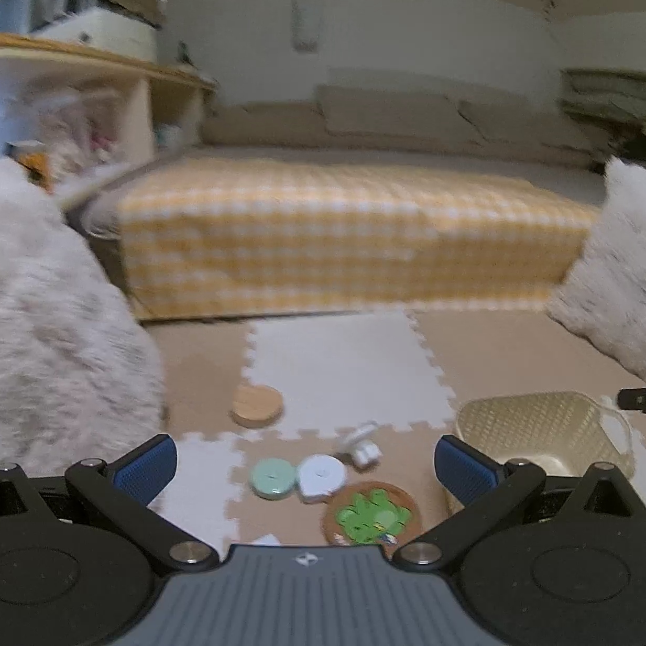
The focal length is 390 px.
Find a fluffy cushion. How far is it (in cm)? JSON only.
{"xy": [619, 287], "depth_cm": 52.0}
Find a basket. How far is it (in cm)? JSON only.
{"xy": [558, 431], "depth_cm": 38.5}
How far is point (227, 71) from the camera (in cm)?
156.5
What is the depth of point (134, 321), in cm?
43.7
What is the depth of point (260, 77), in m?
1.60
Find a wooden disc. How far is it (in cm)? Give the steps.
Location: (258, 405)
Edge pixels: (232, 405), (282, 408)
Span in the image = sqrt((282 - 232)**2 + (408 - 405)**2) = 50 px
Real span ~ 6.5 cm
Depth = focal length * real span / span in the image = 390 * 6.5 / 50 = 50.7 cm
